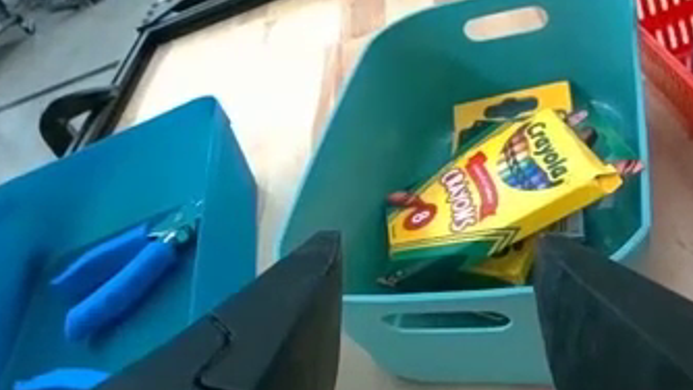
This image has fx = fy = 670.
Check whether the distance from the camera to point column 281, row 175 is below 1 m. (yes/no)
Yes
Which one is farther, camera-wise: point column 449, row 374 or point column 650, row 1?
Point column 650, row 1
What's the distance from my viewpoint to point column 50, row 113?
0.584 m
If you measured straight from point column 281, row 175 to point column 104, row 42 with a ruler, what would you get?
2.717 m
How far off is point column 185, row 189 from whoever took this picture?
0.451 m
